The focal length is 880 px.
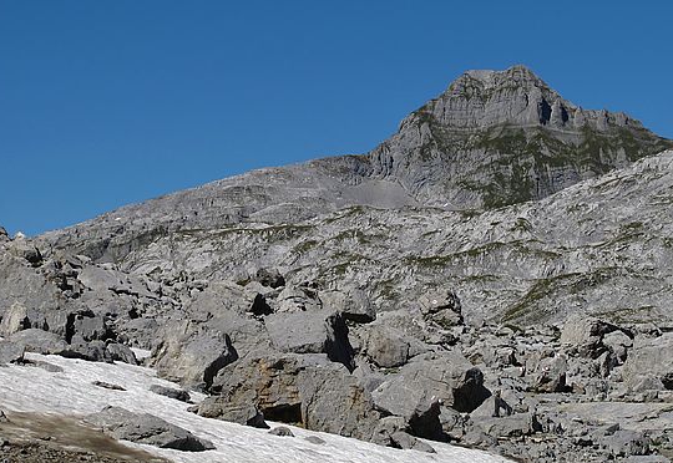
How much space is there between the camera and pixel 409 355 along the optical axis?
57.4 meters

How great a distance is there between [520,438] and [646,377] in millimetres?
15432

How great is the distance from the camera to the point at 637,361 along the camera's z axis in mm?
56883

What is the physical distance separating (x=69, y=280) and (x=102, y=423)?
97.8ft

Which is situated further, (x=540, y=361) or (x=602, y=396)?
(x=540, y=361)

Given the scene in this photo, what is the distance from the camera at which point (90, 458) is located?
25.8 meters

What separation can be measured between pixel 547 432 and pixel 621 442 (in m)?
4.26

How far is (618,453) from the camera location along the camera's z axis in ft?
132

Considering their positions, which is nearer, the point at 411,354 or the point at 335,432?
the point at 335,432

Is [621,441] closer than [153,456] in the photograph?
No

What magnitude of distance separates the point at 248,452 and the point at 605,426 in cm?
2305

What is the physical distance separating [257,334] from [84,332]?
955 centimetres

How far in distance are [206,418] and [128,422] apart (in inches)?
215

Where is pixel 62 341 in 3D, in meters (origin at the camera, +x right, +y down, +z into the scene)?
(-12.88, 5.21, 42.31)

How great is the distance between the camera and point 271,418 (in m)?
38.1

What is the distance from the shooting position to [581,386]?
2370 inches

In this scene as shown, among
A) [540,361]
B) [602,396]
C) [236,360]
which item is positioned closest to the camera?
[236,360]

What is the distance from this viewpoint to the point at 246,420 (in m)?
35.0

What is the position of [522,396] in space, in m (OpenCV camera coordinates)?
(12.31, 10.92, 57.44)

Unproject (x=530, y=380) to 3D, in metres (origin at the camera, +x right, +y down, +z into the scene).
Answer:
(14.12, 10.86, 63.31)

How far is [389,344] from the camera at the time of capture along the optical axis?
5666 centimetres

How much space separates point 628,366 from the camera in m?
57.1

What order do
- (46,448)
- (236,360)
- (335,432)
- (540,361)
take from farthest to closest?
(540,361) → (236,360) → (335,432) → (46,448)
